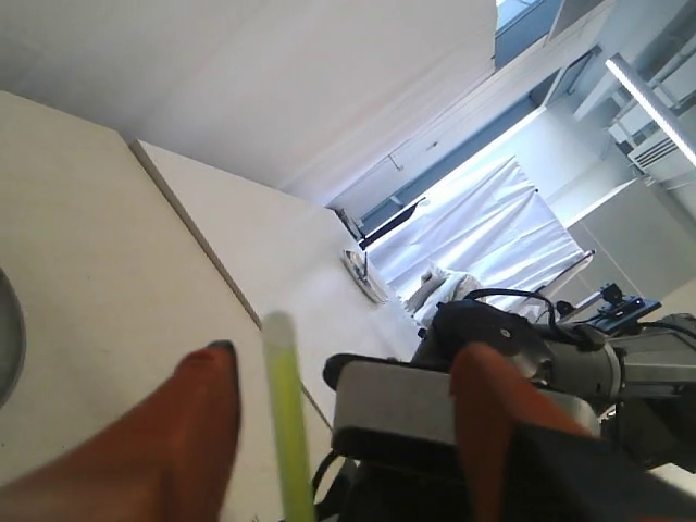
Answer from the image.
Depth-wise, the spot at (x=87, y=260) or the spot at (x=201, y=452): which comes first?

the spot at (x=201, y=452)

Which is closer to where the photo was taken from, the spot at (x=141, y=131) or the spot at (x=632, y=168)?

the spot at (x=141, y=131)

Quick sanity check: the spot at (x=394, y=165) more than 20ft out from the camera? Answer yes or no.

no

Which of these is closer to the viewer: the spot at (x=607, y=28) or the spot at (x=554, y=266)?

the spot at (x=554, y=266)

